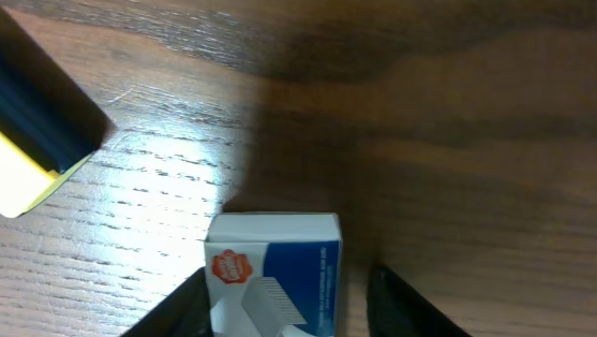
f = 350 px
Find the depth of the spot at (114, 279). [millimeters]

Approx. 98 millimeters

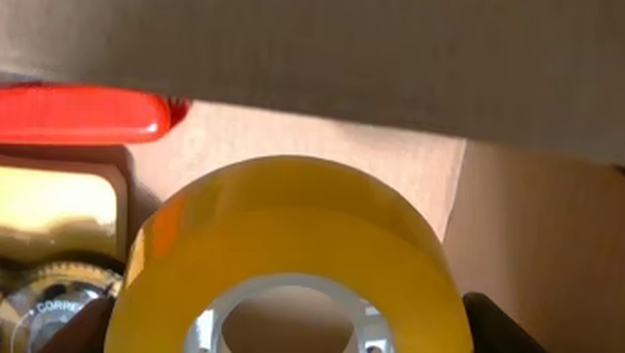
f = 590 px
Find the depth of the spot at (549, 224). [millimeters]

Approx. 102 millimeters

